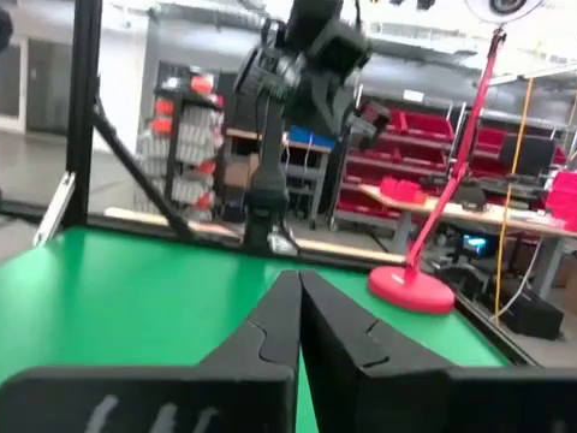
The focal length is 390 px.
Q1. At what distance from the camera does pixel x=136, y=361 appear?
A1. 0.38 m

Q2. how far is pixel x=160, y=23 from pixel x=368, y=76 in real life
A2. 2.44 m

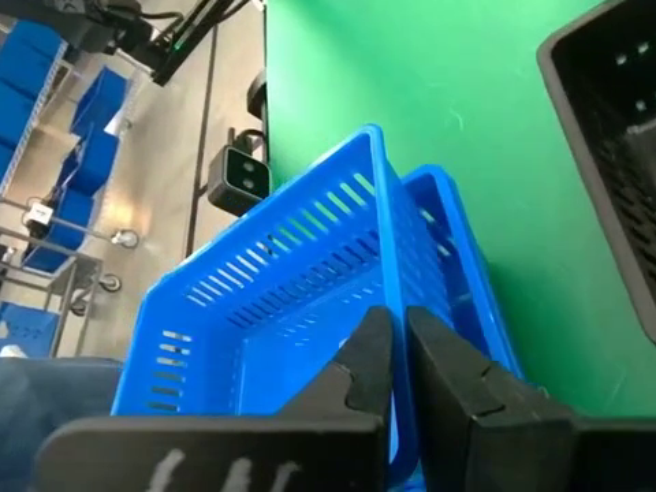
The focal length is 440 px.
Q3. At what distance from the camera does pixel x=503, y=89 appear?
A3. 0.24 m

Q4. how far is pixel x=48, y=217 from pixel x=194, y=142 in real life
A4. 1.03 m

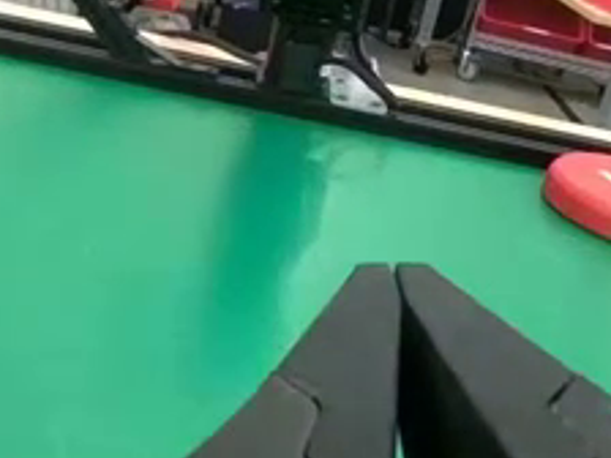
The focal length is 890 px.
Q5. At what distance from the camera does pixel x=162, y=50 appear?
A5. 0.77 m

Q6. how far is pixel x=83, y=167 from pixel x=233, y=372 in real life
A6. 0.22 m

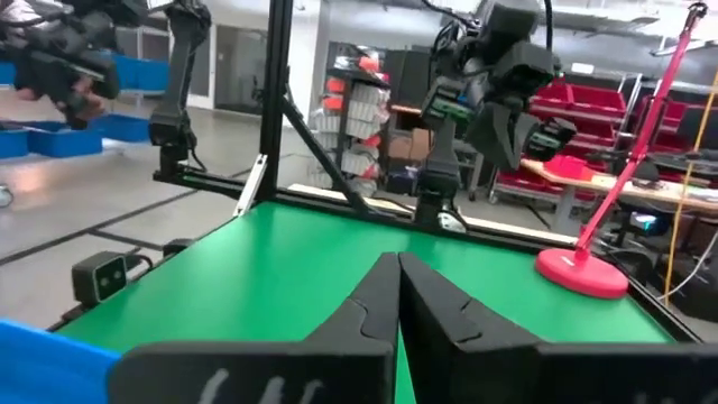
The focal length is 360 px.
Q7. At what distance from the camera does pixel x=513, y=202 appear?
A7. 4.37 m

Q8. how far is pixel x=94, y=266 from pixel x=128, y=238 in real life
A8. 2.24 m

